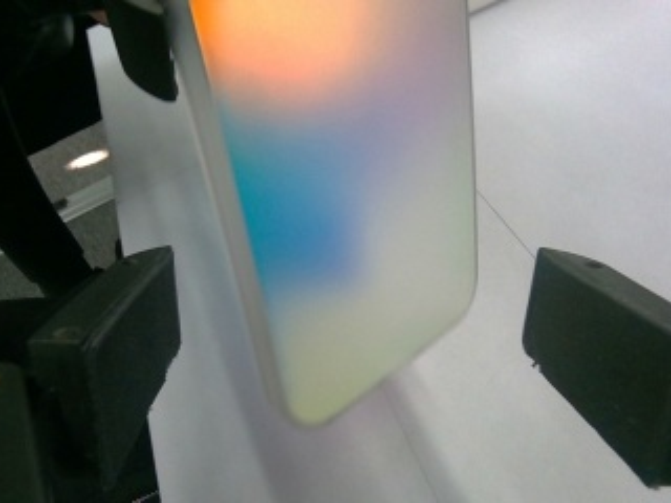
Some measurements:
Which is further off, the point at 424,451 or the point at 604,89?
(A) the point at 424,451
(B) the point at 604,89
B
